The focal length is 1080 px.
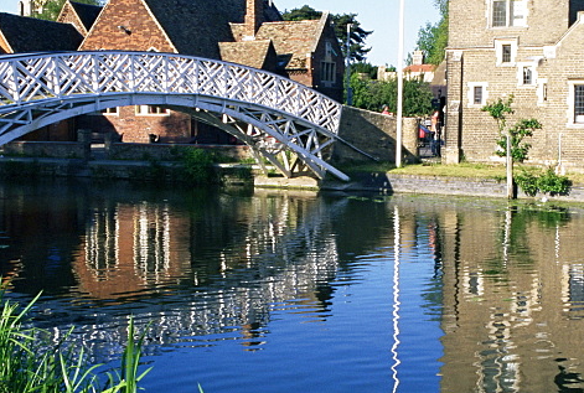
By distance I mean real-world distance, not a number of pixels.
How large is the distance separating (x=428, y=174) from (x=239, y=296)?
18.2 meters

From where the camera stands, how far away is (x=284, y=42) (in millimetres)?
47695

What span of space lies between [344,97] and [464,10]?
15305 mm

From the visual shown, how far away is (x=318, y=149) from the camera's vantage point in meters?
35.9

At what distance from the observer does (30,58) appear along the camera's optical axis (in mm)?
26513

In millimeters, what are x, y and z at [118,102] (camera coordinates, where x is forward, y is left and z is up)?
(28292, 4577, 2485)

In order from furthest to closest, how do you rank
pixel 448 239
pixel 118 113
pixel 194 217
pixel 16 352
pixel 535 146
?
pixel 118 113
pixel 535 146
pixel 194 217
pixel 448 239
pixel 16 352

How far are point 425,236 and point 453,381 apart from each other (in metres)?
13.1

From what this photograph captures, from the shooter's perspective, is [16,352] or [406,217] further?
[406,217]

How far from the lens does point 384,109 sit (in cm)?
6240

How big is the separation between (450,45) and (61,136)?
18309 millimetres

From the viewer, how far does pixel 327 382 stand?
1191 centimetres

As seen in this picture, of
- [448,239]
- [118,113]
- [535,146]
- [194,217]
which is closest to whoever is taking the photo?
[448,239]

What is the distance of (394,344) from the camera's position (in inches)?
551

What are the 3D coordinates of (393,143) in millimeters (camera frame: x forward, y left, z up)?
(39998, -3776, 1983)

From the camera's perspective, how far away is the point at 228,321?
1527 cm

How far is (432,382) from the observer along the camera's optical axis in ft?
39.4

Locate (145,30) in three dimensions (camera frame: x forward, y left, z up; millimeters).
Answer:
(45286, 6177, 7015)

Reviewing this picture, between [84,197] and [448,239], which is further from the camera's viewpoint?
[84,197]

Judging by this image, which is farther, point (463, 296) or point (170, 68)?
point (170, 68)

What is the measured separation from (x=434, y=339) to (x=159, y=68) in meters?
18.4

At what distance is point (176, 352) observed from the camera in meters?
13.2

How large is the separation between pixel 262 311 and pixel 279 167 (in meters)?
21.3
